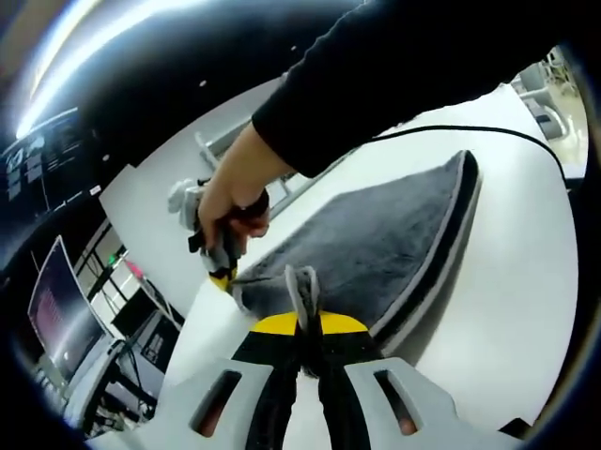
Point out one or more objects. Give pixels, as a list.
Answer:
- dark sleeve (404, 75)
- black cable (470, 128)
- dark grey towel (376, 248)
- white table (507, 310)

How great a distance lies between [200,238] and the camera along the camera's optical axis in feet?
0.81

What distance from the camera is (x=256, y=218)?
0.27m

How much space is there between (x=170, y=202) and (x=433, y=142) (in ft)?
1.82

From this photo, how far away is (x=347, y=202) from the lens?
41.8cm

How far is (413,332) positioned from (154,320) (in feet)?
8.46

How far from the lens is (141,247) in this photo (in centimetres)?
200.8

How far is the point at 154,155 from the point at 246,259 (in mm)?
2728

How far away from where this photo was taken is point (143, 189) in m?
2.10

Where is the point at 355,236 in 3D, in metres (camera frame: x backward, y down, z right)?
(-0.266, 0.017, 0.071)

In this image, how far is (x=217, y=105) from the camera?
2547mm

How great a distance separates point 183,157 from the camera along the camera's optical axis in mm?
2392

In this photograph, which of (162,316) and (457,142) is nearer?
(457,142)

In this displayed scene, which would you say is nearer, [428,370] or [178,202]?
[428,370]

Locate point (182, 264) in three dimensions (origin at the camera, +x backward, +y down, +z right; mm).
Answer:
(-2284, 548, -1626)

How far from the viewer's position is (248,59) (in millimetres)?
2056

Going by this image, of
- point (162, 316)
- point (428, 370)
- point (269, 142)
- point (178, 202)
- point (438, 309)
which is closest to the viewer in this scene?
point (428, 370)

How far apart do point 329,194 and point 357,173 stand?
0.404 ft
